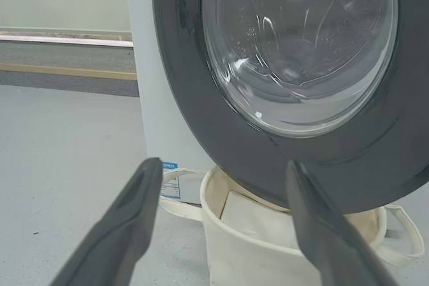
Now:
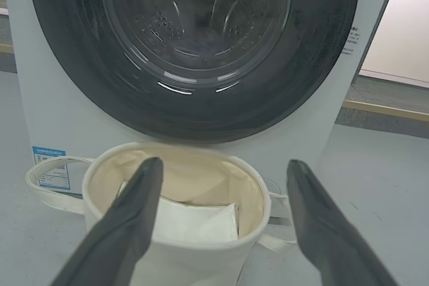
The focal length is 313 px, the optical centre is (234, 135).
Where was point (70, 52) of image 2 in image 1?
[180, 74]
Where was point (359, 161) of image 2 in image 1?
out of view
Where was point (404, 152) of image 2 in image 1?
out of view
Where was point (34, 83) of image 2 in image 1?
[149, 104]
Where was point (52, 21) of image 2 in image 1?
[165, 48]
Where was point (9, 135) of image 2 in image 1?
[124, 151]
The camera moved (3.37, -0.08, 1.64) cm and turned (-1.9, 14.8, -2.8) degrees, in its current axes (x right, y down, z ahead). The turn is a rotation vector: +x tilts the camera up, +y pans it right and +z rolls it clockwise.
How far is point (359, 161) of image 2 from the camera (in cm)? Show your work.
Match in image 1: out of view, so can't triangulate
Depth by eye ~ 113.0 cm
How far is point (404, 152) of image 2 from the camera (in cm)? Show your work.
Match in image 1: out of view, so can't triangulate
Depth by eye ~ 125.7 cm
